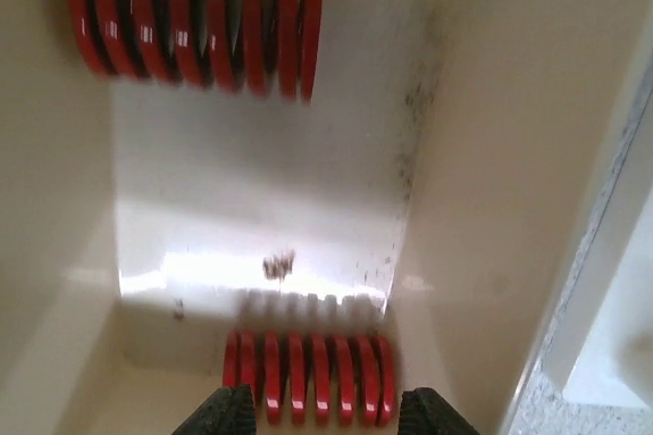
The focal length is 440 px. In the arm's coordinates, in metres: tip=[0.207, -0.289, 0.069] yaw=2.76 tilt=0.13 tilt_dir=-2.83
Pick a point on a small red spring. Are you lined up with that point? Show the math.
Small red spring: pixel (269, 362)
Going straight down, the gripper lands at: (315, 294)
Error right in the image ~ -0.015 m
Error up in the image ~ -0.011 m
Image right, in the arm's axes = (cos(yaw), sin(yaw)) = (cos(2.76), sin(2.76)) = (-0.928, 0.372)
Image up, in the arm's axes = (-sin(yaw), cos(yaw)) = (-0.372, -0.928)
Move = error right * image right + error up * image up = -0.015 * (-0.928, 0.372) + (-0.011) * (-0.372, -0.928) = (0.018, 0.005) m
New position = tip + move = (0.207, -0.289) + (0.018, 0.005) = (0.225, -0.284) m
Length of the move = sqrt(0.018**2 + 0.005**2) = 0.019 m
Lined up (within 0.02 m)? 0.019 < 0.02, so yes
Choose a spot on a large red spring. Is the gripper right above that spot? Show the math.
Large red spring: pixel (206, 33)
Going straight down, the gripper lands at: (315, 294)
Error right in the image ~ -0.023 m
Error up in the image ~ 0.077 m
Image right, in the arm's axes = (cos(yaw), sin(yaw)) = (cos(2.76), sin(2.76)) = (-0.928, 0.372)
Image up, in the arm's axes = (-sin(yaw), cos(yaw)) = (-0.372, -0.928)
Move = error right * image right + error up * image up = -0.023 * (-0.928, 0.372) + 0.077 * (-0.372, -0.928) = (-0.007, -0.080) m
New position = tip + move = (0.207, -0.289) + (-0.007, -0.080) = (0.200, -0.369) m
Length of the move = sqrt((-0.007)**2 + (-0.080)**2) = 0.080 m
Lined up (within 0.02 m)? 0.080 >= 0.02, so no
